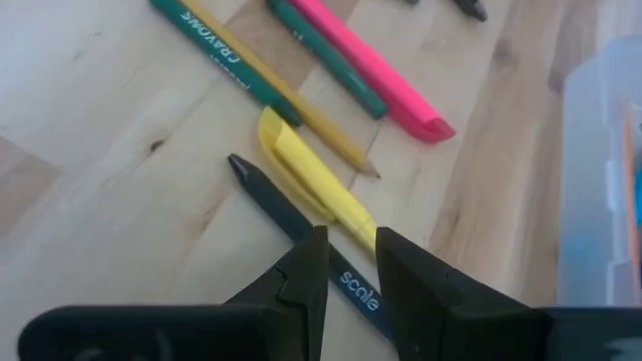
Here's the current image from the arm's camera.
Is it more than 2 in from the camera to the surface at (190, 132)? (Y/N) Y.
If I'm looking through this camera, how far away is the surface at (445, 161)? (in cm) ~16.6 cm.
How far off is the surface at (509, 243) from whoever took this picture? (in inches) ~6.3 in.
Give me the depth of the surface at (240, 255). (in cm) ~12.2 cm.
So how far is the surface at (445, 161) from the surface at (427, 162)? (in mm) ~11 mm.
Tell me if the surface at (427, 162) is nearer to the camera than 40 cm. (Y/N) Y.
